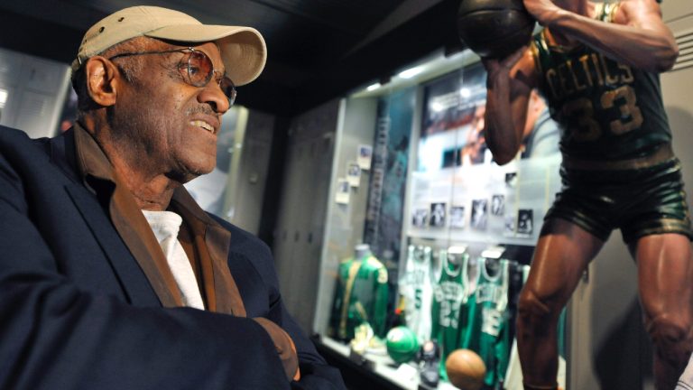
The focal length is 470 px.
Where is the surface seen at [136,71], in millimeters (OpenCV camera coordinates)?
(-452, -265, 1004)

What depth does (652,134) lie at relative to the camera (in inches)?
66.9

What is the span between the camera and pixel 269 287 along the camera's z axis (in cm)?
112

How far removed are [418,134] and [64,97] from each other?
3.64 meters

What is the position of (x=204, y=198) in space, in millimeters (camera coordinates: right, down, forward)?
(-1690, 38, 5543)

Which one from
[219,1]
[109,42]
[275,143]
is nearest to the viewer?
[109,42]

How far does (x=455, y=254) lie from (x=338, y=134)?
6.44ft

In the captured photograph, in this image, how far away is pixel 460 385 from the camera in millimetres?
2771

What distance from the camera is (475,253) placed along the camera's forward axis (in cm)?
335

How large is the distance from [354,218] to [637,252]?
3071 mm

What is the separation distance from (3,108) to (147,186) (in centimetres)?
464

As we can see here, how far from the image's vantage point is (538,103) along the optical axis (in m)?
3.09

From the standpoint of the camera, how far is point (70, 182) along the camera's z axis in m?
0.81

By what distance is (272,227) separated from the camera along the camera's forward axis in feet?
19.3

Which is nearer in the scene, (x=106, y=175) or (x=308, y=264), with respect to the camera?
(x=106, y=175)

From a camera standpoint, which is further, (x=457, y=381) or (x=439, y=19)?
(x=439, y=19)

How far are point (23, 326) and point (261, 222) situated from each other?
5.35 m

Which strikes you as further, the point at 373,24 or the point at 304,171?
the point at 304,171

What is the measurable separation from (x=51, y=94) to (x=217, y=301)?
4.90 m

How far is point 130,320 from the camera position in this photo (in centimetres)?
61

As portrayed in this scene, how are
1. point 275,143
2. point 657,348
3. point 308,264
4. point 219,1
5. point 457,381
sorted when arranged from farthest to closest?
point 275,143, point 308,264, point 219,1, point 457,381, point 657,348

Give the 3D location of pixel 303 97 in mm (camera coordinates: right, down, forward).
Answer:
(-521, -1189, 5660)

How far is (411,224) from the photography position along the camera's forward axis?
168 inches
